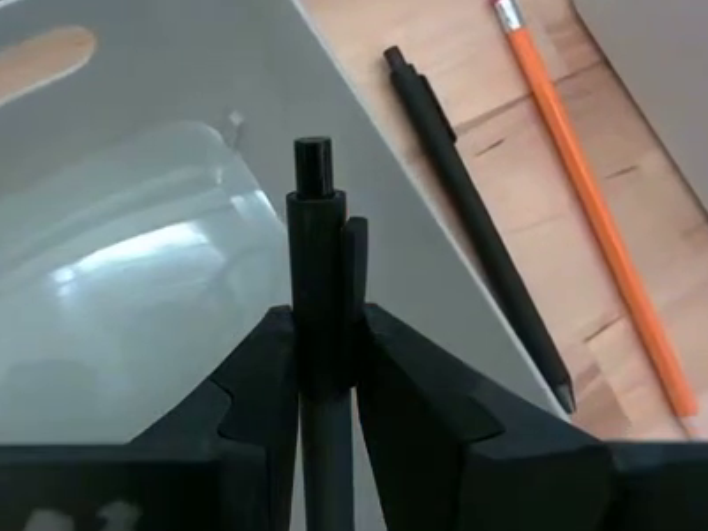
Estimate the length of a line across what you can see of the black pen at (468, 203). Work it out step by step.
Actual span ≈ 14.4 cm
Edges: (393, 49), (570, 412)
Span in the image = √((570 − 393)² + (412 − 49)²) = 404 px
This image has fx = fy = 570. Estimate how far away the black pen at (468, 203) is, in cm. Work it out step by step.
Depth = focal length × actual span / span in the image = 570 × 14.4 / 404 = 20.3 cm
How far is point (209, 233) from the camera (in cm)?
19.3
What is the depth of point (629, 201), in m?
0.224
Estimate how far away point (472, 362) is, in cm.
13.2
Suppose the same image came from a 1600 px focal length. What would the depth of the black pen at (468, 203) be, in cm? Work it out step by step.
Depth = focal length × actual span / span in the image = 1600 × 14.4 / 404 = 57.0 cm
